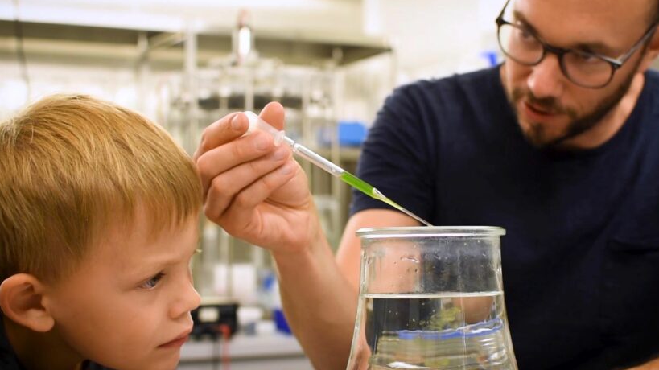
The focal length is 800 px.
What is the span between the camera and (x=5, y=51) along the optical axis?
12.6ft

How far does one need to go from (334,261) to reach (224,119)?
0.33m

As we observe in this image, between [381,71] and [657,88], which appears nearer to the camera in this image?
[657,88]

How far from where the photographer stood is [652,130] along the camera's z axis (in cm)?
133

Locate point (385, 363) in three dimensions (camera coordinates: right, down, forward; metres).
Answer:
(0.04, 0.14, 0.64)

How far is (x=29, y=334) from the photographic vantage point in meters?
0.84

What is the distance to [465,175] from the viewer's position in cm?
132

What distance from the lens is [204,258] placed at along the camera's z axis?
360 cm

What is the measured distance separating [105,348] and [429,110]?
75 cm

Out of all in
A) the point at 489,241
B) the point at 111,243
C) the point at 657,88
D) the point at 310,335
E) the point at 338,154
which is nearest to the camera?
the point at 489,241

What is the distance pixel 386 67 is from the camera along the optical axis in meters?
4.57

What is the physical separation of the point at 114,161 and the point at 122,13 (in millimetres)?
3343

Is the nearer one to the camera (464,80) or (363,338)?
(363,338)

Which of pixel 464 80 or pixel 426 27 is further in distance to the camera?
pixel 426 27

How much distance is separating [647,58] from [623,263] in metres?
0.33

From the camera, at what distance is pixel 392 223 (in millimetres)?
1263

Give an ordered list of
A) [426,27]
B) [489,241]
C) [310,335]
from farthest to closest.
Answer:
[426,27], [310,335], [489,241]

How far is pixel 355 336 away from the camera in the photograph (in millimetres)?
677

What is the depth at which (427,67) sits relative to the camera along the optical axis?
4339mm

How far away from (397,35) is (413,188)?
3.41 meters

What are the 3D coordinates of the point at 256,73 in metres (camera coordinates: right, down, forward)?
(-0.31, -0.47, 3.41)

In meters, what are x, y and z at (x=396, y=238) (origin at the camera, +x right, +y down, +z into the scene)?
(0.05, 0.04, 0.63)

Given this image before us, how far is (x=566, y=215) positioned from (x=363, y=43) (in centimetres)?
289
